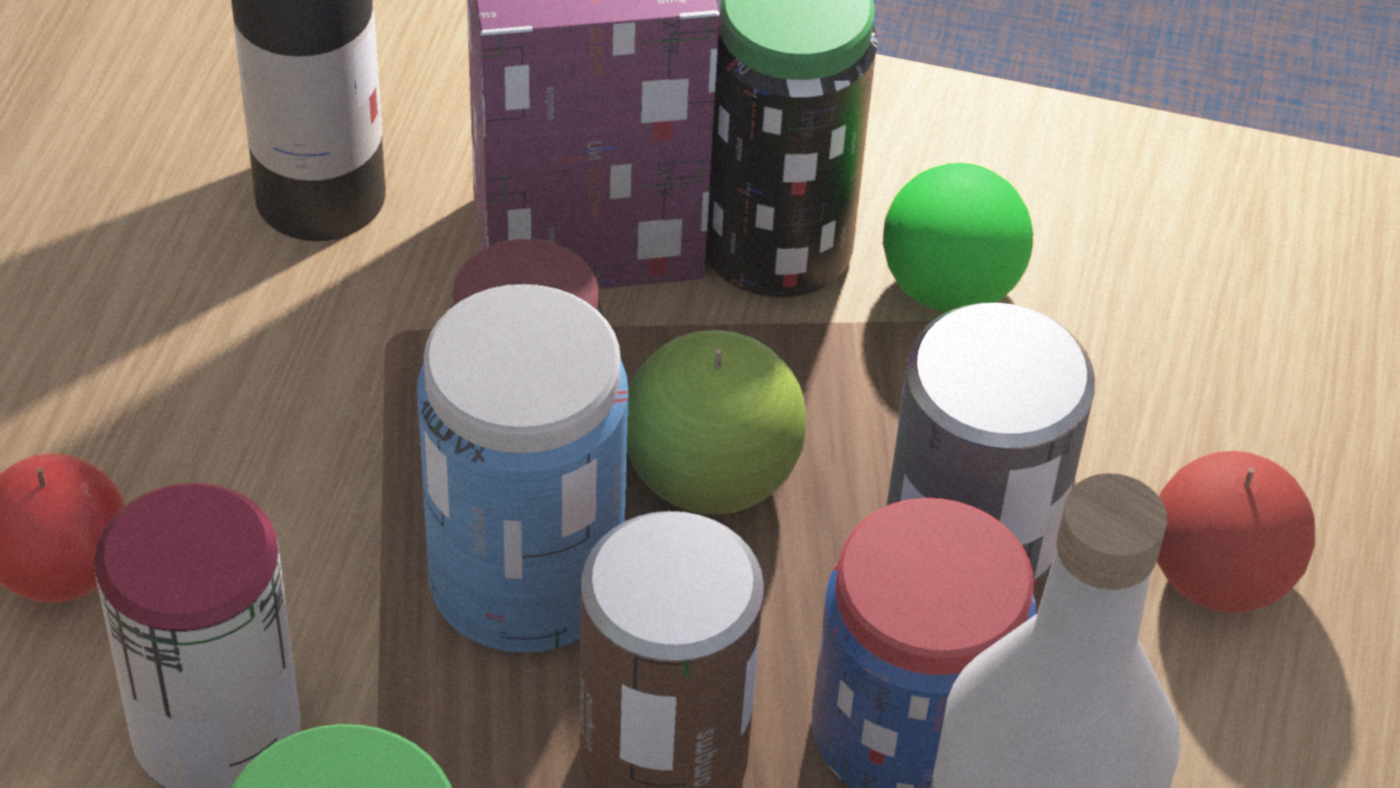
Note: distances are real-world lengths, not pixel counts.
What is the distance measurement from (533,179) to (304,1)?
0.122 meters

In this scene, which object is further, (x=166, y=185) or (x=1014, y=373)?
(x=166, y=185)

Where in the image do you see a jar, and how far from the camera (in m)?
(788, 141), 1.201 m

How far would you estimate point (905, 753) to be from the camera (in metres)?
1.081

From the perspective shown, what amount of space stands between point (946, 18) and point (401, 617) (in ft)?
4.159

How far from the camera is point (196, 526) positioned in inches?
40.95

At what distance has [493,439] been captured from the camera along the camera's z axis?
1050 mm

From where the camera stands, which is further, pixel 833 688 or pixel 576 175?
pixel 576 175

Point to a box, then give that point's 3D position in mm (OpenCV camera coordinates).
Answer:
(596, 130), at (-44, -111, 1205)

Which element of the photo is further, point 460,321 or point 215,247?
point 215,247

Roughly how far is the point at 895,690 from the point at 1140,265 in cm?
33.0

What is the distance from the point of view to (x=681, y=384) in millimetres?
1159

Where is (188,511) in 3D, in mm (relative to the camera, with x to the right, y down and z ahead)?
(-187, 43, 1044)

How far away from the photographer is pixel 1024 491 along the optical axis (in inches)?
44.09

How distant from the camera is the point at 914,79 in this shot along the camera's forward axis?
1.377 meters

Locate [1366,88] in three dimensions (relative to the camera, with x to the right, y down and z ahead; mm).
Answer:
(534, -245, 2291)

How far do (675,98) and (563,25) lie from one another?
0.216 feet

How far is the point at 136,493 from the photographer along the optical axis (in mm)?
1201

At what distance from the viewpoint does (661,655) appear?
3.326 feet
